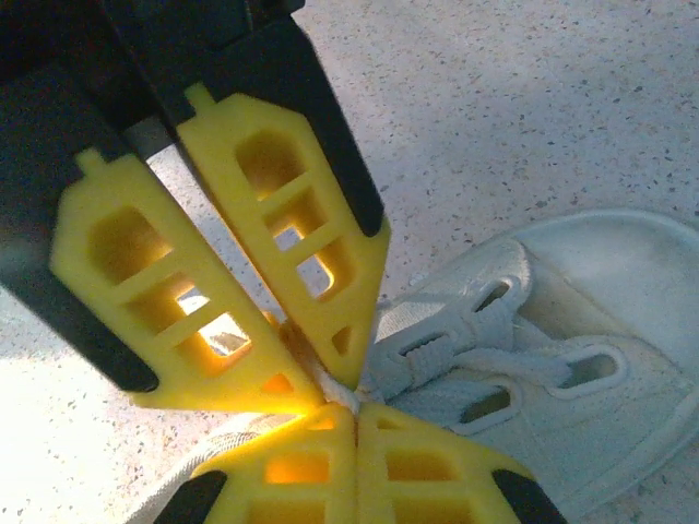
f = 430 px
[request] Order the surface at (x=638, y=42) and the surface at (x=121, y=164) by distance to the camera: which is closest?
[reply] surface at (x=121, y=164)
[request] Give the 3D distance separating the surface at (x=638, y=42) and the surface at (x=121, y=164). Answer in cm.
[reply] 28
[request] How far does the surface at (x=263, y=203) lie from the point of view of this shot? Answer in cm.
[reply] 7
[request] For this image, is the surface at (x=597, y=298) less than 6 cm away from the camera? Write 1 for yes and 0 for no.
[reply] 0
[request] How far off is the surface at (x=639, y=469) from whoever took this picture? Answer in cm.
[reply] 12
